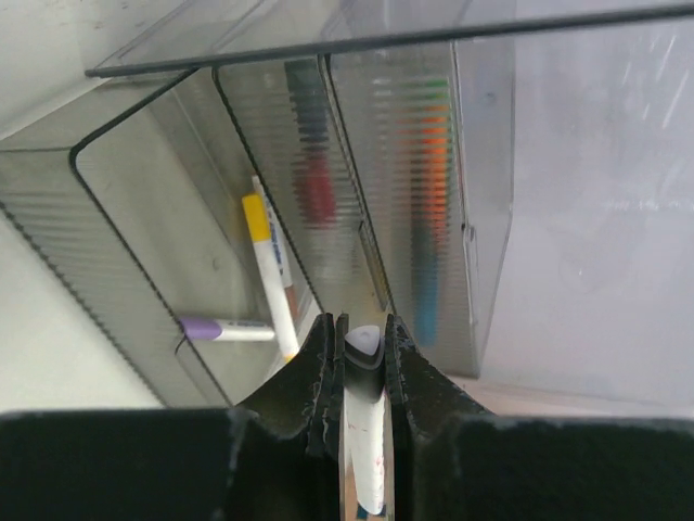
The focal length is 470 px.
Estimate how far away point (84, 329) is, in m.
0.215
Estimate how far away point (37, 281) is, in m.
0.193
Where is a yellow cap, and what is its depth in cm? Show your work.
Pixel: (256, 217)
Endpoints: (250, 194), (262, 240)
Size in pixels = √((262 - 250)² + (240 - 194)²) = 48 px
Real size ≈ 3.1 cm
Depth = focal length · real size / size in pixels = 470 · 3.1 / 48 = 30.4 cm
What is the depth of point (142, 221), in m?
0.236
